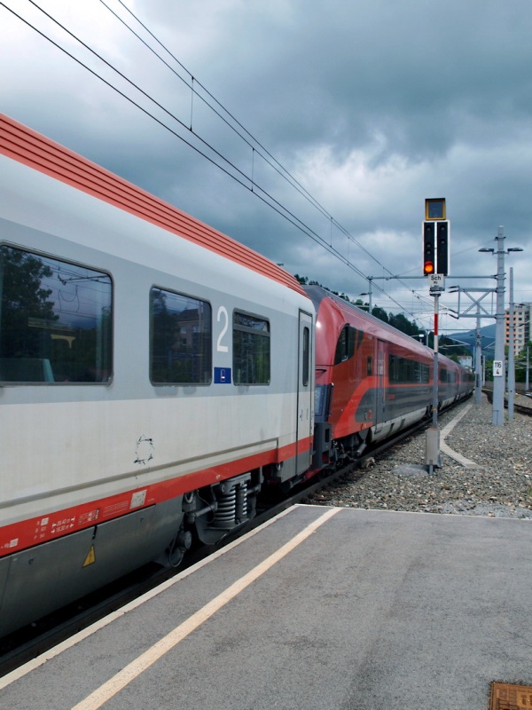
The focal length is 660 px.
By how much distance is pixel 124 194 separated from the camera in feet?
16.2

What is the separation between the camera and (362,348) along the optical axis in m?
12.7

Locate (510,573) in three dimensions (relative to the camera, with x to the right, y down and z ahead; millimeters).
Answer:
(2062, 1845, 5602)

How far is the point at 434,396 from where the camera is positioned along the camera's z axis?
12688mm

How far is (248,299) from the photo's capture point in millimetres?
6750

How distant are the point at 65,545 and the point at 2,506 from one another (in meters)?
0.68

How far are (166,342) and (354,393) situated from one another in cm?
740

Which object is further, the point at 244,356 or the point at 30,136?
the point at 244,356

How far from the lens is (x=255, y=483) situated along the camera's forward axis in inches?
296

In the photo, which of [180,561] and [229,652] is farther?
[180,561]

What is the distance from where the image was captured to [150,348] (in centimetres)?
485

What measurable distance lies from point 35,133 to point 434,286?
360 inches

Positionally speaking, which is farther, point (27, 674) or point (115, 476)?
point (115, 476)

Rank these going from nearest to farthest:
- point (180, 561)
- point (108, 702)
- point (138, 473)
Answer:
point (108, 702), point (138, 473), point (180, 561)

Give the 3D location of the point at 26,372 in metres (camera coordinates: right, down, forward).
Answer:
(-1.32, 0.10, 3.66)

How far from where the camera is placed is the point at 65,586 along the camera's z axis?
4180mm

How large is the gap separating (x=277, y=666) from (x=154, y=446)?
1.81 m

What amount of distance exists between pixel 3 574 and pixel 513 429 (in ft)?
69.9

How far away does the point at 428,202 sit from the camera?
12.3 meters

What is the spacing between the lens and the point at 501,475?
12.2 meters

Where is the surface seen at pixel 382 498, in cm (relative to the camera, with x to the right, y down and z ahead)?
(179, 220, 1017)

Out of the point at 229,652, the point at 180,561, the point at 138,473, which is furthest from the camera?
the point at 180,561

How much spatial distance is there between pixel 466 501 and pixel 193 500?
5.21 metres
